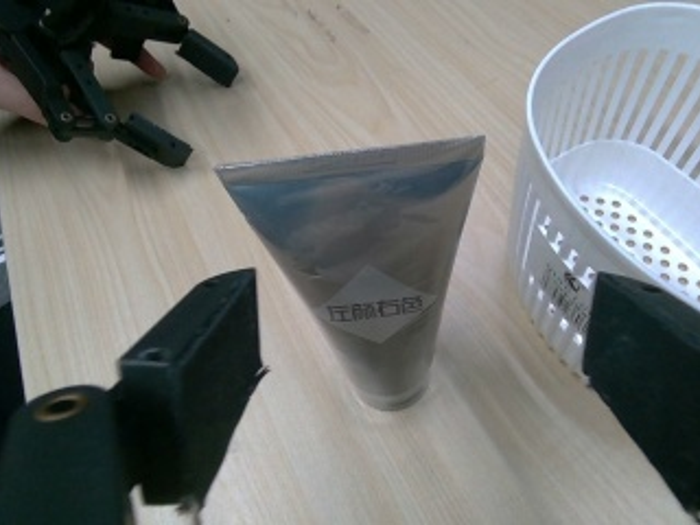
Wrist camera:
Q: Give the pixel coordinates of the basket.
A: (558, 263)
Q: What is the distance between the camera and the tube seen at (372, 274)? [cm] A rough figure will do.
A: 13 centimeters
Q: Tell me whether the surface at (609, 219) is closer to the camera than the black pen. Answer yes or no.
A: not found
